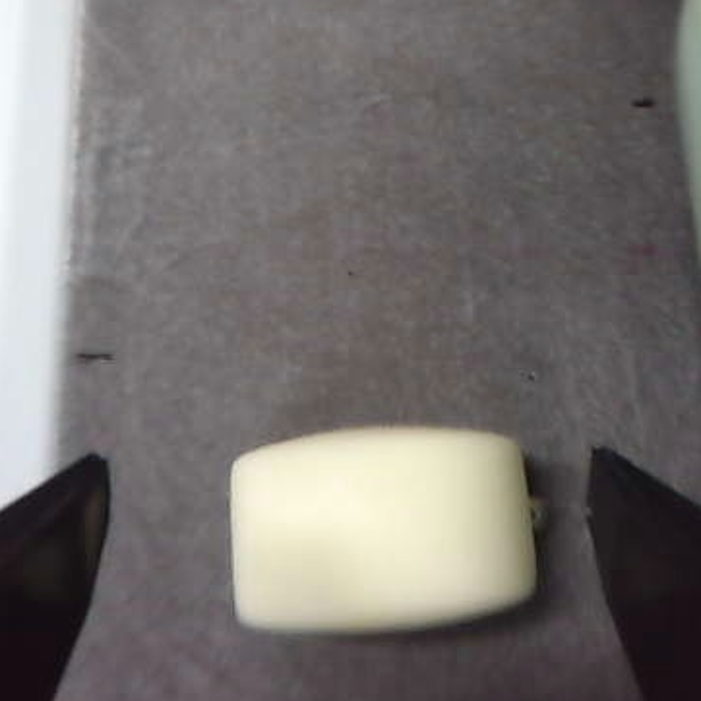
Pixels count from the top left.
Prompt: How far must the fingertips go to be at the smooth bun? I need it in metres. A rough figure will do.
Response: 0.04 metres

